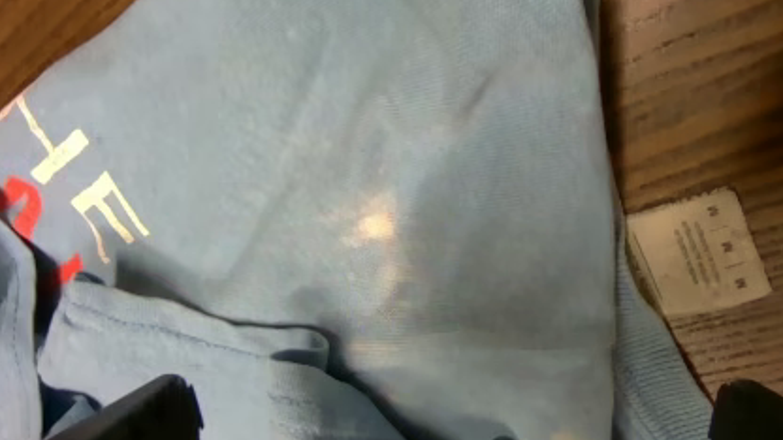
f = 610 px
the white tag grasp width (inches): 1.0
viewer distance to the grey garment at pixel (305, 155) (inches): 6.2
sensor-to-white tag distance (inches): 5.4
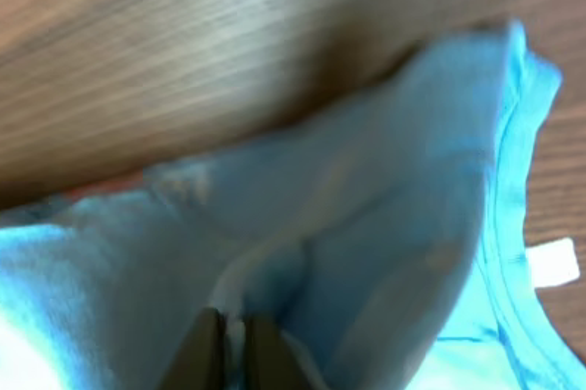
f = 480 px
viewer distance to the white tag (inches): 10.2
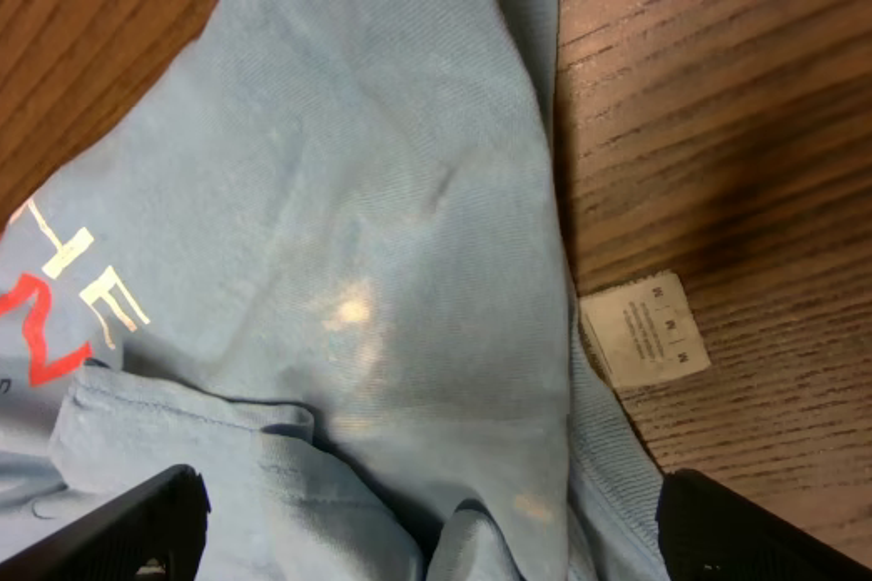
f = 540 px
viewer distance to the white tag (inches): 5.2
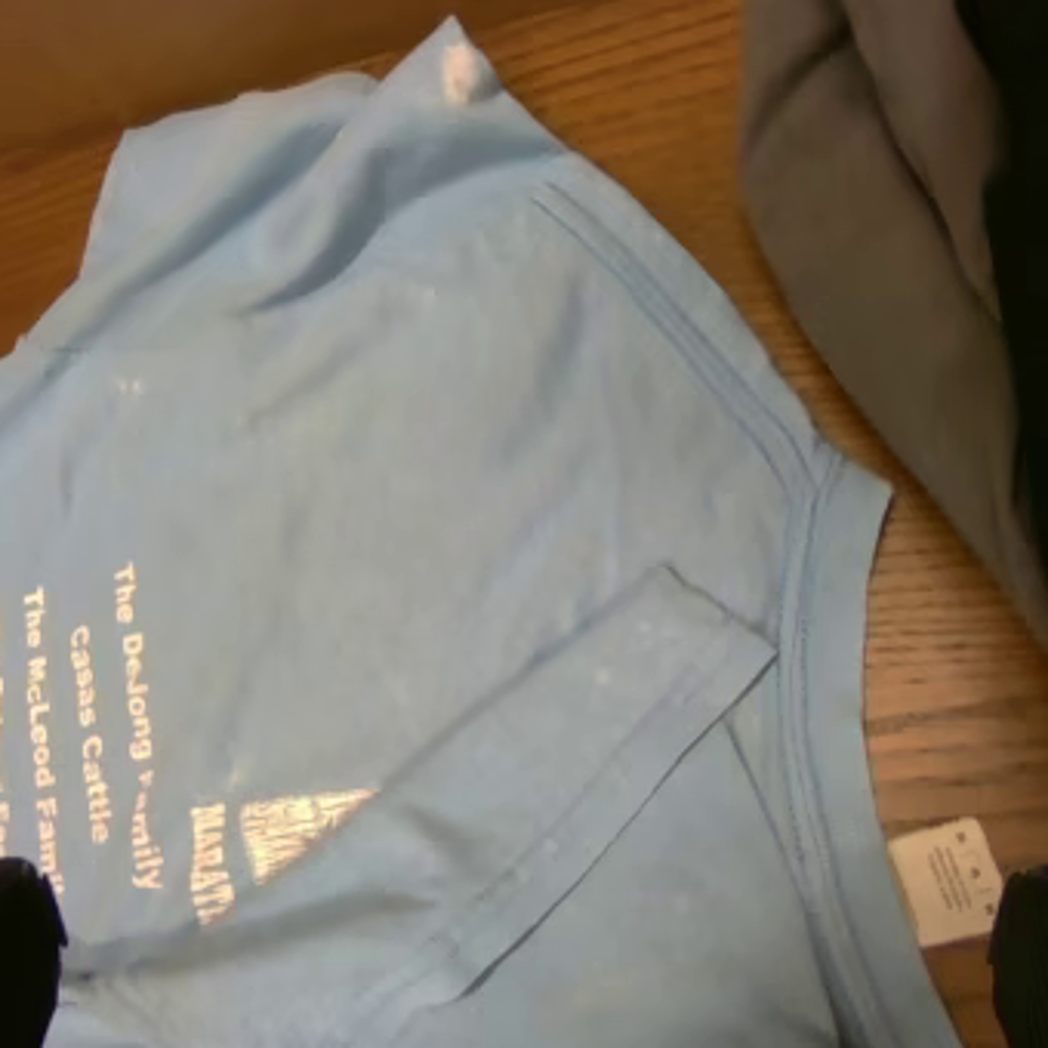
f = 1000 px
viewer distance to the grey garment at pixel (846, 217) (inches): 10.0
